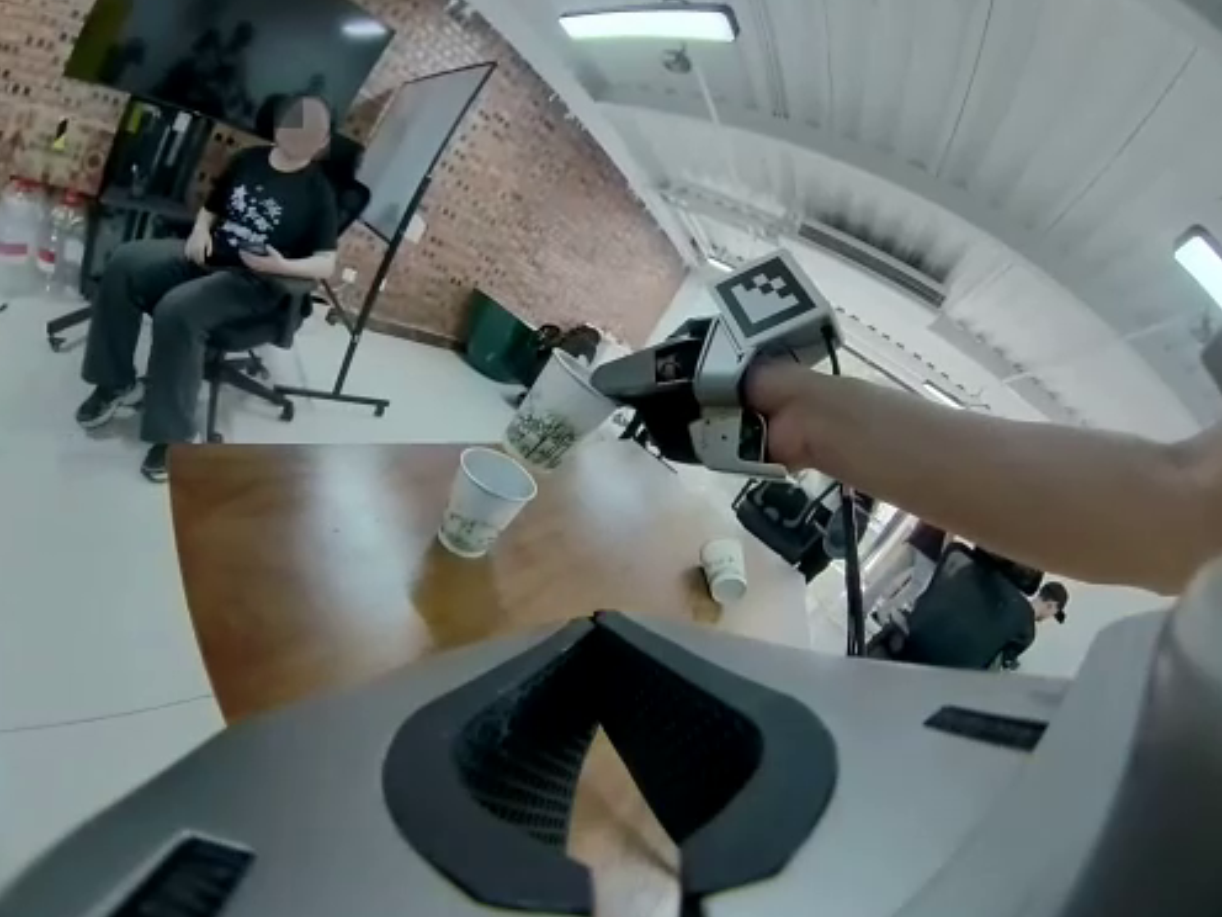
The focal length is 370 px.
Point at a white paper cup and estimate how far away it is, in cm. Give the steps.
Position in the image: (486, 501)
Edges: (453, 481), (507, 525)
Apparent span = sqrt((507 - 453)^2 + (525 - 481)^2) = 70 px
Real span ≈ 6.1 cm
Depth = focal length * real span / apparent span = 370 * 6.1 / 70 = 32.2 cm
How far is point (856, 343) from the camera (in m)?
4.49
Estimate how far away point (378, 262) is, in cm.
239.1
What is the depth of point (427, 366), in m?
2.70
